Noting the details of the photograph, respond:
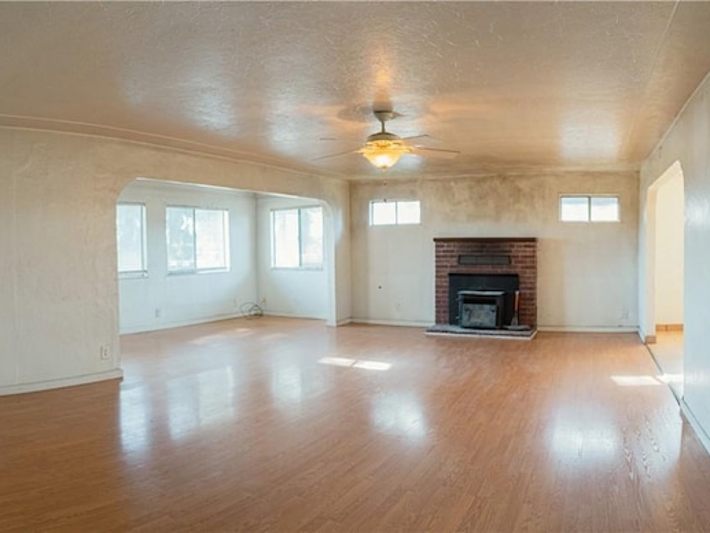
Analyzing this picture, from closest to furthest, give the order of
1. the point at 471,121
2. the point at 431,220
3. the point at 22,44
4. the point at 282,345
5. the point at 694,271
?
the point at 22,44 → the point at 694,271 → the point at 471,121 → the point at 282,345 → the point at 431,220

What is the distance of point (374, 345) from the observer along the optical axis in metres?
7.41

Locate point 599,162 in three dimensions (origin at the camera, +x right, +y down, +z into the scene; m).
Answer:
(3.28, -1.39, 7.25)

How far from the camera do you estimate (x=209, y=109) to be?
4333mm

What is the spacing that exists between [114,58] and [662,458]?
4.05 m

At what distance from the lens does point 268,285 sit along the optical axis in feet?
35.6

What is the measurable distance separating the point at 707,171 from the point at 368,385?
130 inches

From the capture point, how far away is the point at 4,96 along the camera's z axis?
13.2 ft

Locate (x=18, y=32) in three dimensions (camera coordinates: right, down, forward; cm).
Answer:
(-169, -118, 283)

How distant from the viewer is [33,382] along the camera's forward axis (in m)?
5.26

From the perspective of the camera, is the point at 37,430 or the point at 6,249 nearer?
the point at 37,430

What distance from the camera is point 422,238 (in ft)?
29.6

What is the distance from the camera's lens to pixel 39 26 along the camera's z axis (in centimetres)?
276

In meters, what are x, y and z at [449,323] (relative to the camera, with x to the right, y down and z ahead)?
(1.49, 0.89, 8.54)

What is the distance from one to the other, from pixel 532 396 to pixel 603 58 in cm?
284

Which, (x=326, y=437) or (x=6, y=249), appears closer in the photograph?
(x=326, y=437)

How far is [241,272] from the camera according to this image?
10.7 meters

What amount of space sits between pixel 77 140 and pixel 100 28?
9.69ft

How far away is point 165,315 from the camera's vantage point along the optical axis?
937cm

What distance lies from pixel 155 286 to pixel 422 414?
625 centimetres

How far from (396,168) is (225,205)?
395 cm

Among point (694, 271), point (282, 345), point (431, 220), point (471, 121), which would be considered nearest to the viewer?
point (694, 271)
